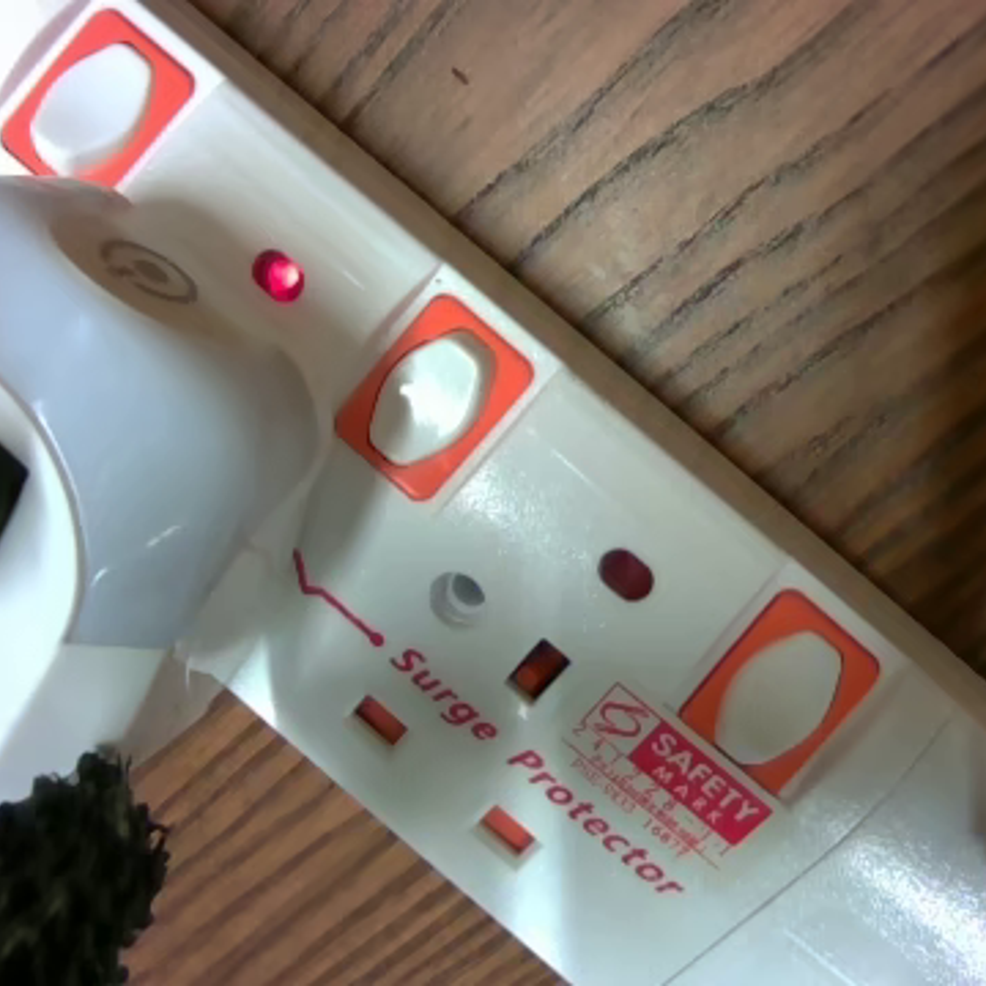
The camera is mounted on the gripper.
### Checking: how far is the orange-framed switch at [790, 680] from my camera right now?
Approx. 11 centimetres

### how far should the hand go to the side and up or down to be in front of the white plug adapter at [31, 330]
5 centimetres left, 5 centimetres up

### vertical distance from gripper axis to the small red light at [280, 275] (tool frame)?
5 centimetres up

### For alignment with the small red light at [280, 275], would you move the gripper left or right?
Left

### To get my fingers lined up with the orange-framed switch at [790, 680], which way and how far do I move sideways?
2 centimetres right

